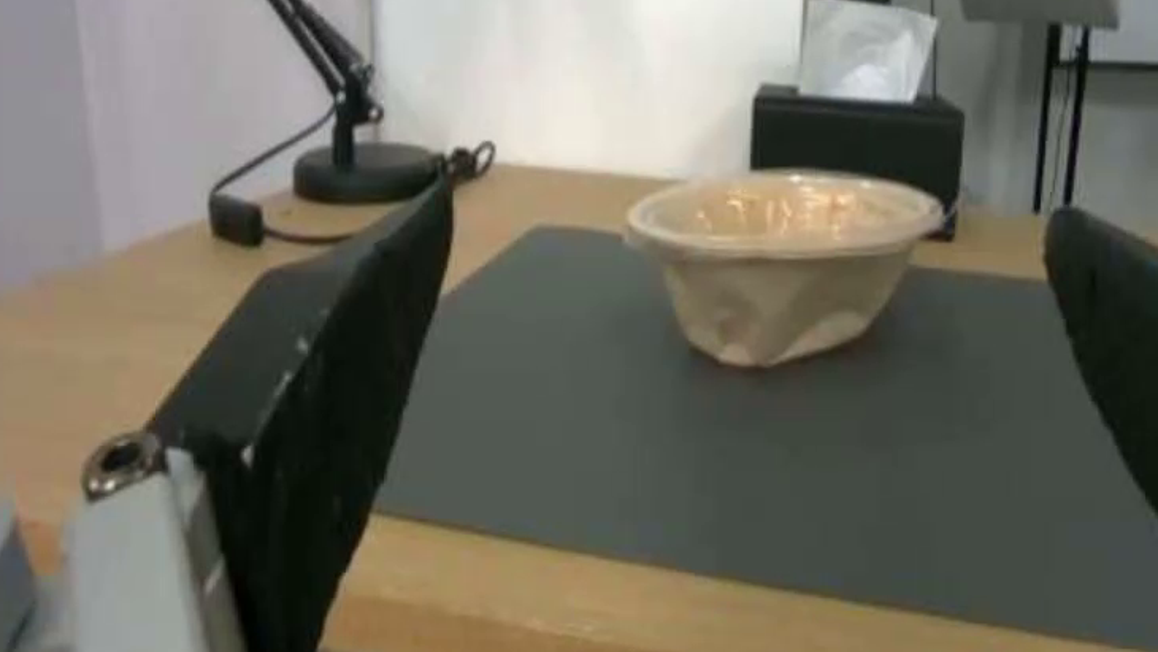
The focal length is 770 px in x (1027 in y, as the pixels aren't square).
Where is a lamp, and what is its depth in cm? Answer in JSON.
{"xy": [348, 172], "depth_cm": 75.7}
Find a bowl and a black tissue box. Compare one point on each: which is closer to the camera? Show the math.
Bowl: at (781, 264), depth ≈ 42.1 cm
Black tissue box: at (908, 145), depth ≈ 72.1 cm
Compare the depths: 42.1 < 72.1
Answer: bowl
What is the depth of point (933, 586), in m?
0.310
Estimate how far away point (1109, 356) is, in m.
0.113
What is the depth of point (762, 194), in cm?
54.7
